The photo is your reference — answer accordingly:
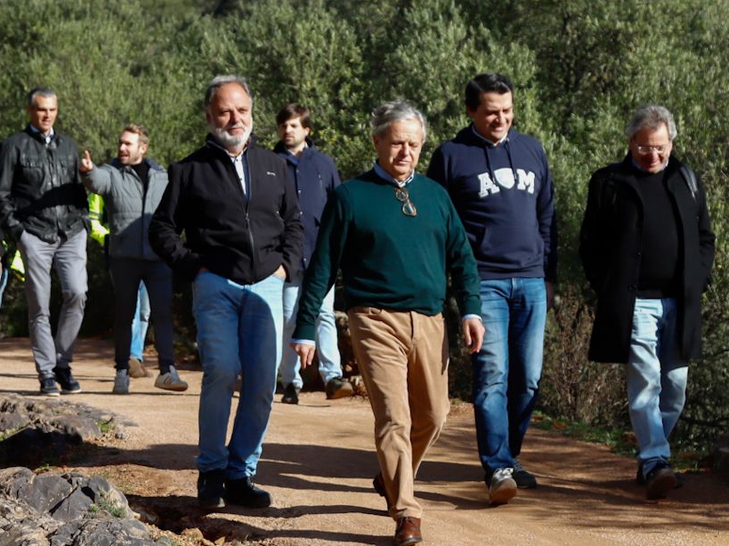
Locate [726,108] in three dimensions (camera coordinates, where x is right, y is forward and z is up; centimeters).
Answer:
(474, 1626, 215)

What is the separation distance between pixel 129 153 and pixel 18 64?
17.4 metres

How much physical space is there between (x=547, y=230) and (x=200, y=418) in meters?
2.20

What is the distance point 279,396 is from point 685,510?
438 centimetres

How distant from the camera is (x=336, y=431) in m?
8.79

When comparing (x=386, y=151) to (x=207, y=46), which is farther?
(x=207, y=46)

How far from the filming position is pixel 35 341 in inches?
387

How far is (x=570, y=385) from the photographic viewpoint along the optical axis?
11.6 metres

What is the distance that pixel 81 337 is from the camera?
19.1m

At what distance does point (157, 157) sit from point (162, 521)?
47.1ft

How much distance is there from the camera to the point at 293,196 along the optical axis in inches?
258

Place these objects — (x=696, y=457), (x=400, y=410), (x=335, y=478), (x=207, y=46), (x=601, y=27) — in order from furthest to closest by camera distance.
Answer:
1. (x=207, y=46)
2. (x=601, y=27)
3. (x=696, y=457)
4. (x=335, y=478)
5. (x=400, y=410)

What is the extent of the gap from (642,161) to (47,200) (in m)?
4.74

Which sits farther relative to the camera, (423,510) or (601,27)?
(601,27)

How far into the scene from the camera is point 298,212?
6.61m

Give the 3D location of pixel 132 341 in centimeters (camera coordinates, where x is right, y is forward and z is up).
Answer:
(-194, 1055, -58)

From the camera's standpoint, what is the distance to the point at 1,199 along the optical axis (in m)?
9.52

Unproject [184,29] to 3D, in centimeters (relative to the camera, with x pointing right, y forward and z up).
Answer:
(-553, 3926, 749)

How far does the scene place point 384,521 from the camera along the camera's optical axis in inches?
251

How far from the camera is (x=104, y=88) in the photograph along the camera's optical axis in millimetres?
21281

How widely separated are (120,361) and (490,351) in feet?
14.4

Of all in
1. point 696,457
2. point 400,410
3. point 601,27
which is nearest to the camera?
point 400,410

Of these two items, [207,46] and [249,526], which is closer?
[249,526]
